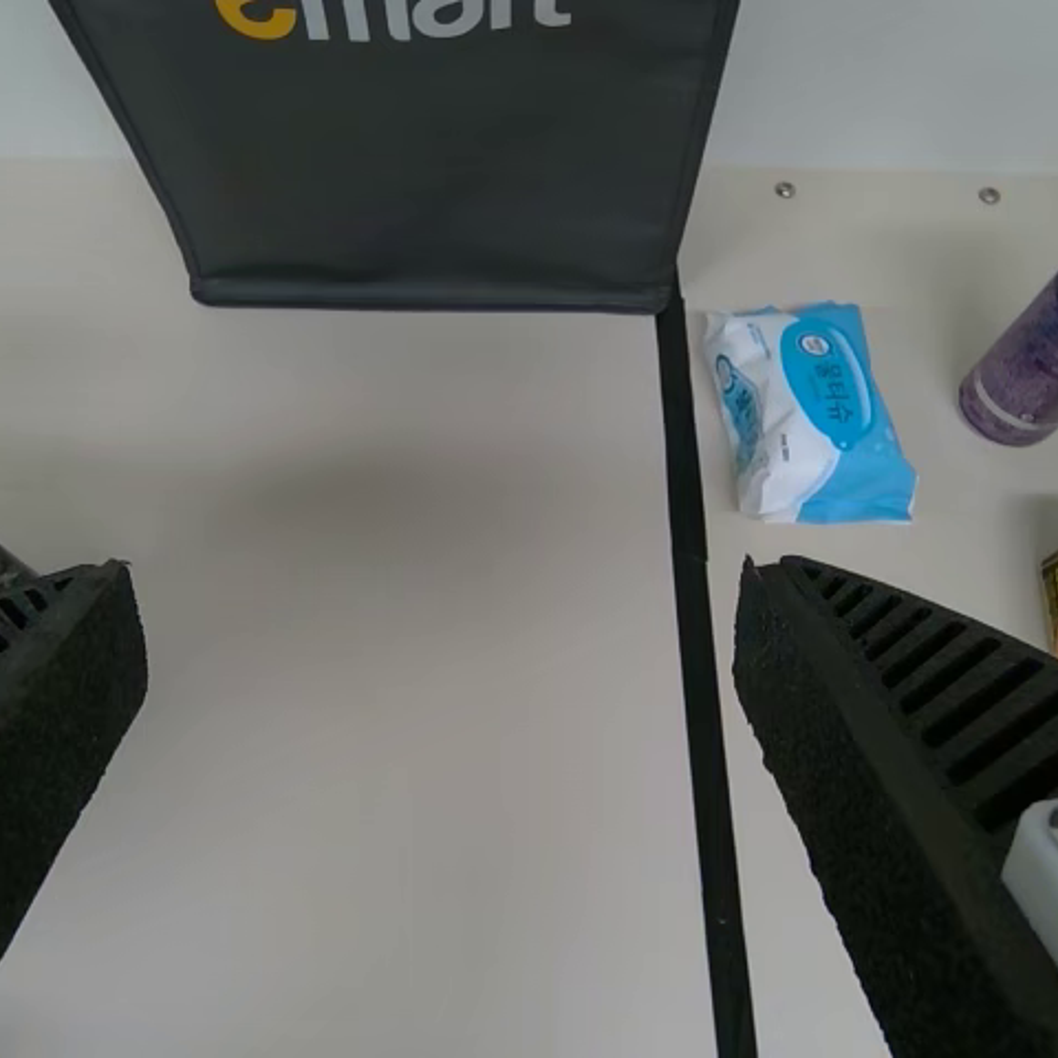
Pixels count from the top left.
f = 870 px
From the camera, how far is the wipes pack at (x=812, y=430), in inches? The camera is 17.3 in from the wipes pack at (x=812, y=430).
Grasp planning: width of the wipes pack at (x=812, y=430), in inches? Best guess: 3.2 in.
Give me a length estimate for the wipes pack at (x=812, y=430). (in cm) around 11.5 cm
